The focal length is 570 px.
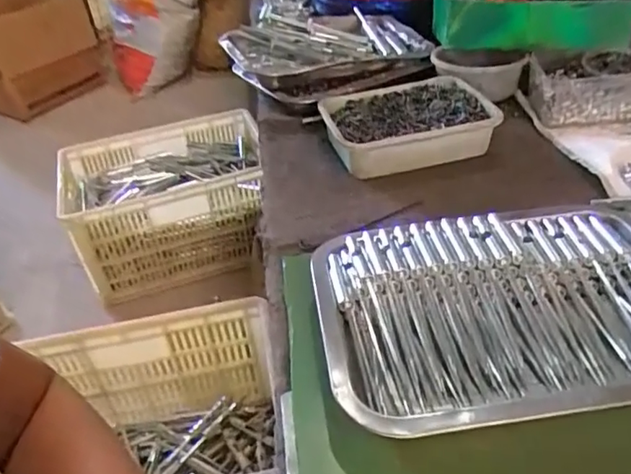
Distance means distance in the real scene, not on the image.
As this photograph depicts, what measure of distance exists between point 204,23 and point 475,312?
168.9 cm

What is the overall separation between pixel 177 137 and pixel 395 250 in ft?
3.435

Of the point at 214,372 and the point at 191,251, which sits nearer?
the point at 214,372

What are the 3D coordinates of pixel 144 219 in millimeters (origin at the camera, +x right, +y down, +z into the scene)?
(-347, -35, 1149)

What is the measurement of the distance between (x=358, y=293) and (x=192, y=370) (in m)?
0.621

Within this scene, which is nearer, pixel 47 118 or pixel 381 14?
pixel 381 14

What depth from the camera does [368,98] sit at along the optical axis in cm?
64.7

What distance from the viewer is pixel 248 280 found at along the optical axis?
130.5cm

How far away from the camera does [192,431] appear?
95.1 centimetres

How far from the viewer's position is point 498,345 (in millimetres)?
387

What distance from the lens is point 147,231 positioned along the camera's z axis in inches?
45.96

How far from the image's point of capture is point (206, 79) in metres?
1.942

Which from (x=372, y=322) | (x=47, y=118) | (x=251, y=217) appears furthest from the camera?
(x=47, y=118)

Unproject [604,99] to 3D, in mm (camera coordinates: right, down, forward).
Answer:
(312, -148, 612)

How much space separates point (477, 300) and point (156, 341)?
61.7 cm

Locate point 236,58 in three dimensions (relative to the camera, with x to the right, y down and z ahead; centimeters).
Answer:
(-9.8, -22.0, 70.0)

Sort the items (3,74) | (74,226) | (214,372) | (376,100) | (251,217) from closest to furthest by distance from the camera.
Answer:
(376,100)
(214,372)
(74,226)
(251,217)
(3,74)

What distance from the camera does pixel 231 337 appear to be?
924 millimetres

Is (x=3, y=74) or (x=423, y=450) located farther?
(x=3, y=74)

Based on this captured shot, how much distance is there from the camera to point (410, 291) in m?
0.410

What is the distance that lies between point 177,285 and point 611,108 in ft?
3.165

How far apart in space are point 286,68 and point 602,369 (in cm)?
50.8

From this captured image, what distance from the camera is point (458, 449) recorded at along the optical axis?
33.8 cm
